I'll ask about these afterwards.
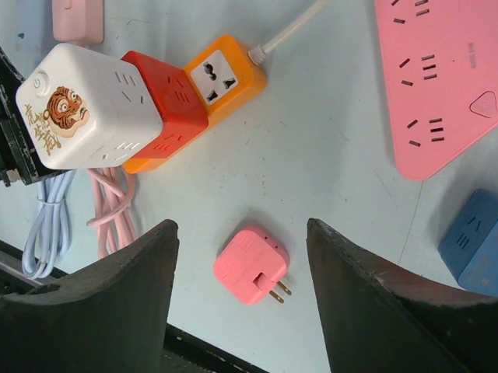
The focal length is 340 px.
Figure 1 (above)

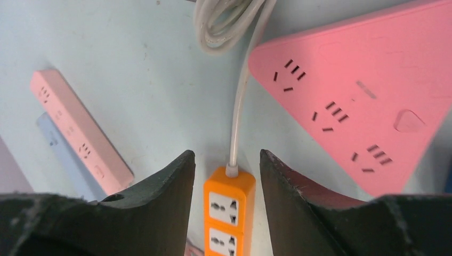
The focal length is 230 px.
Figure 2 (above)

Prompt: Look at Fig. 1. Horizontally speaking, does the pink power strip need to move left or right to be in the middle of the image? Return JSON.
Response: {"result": "left"}

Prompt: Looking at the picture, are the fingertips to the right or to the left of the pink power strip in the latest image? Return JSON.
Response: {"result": "right"}

